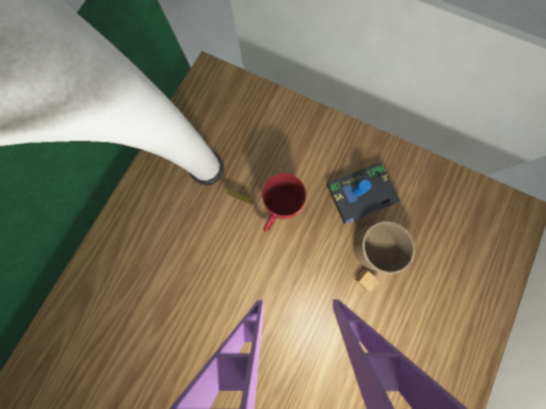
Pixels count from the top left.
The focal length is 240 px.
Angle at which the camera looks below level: 80 deg
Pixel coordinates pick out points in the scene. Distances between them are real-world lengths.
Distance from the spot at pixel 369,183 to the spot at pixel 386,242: 0.163 metres
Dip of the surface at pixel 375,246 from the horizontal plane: 0 deg
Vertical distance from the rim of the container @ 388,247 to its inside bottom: 0.072 metres
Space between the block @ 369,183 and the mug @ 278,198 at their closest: 0.079 metres
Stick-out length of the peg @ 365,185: 0.059 metres
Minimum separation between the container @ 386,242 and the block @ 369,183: 0.025 metres
